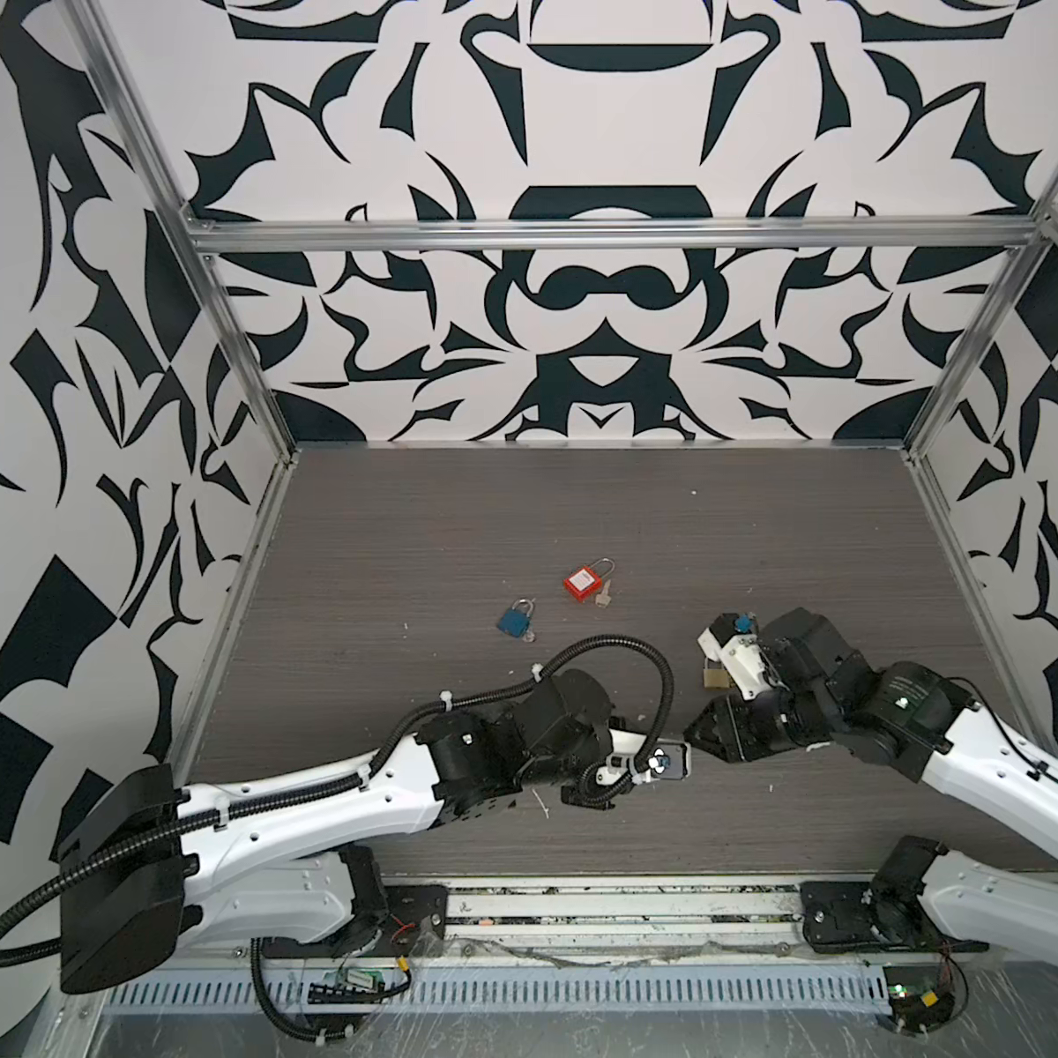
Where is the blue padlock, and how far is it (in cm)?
(515, 621), 99.8 cm
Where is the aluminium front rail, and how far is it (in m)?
(486, 919), 0.763 m
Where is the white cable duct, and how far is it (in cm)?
(851, 987), 72.1 cm
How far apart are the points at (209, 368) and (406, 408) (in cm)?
31.8
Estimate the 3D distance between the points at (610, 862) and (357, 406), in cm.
86.4
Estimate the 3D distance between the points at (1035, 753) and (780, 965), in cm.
41.2
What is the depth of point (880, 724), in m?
0.54
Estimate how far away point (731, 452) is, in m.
1.28
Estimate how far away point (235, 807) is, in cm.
44.2
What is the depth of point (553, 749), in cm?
58.8
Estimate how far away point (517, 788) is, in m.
0.57
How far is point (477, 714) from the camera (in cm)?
59.8
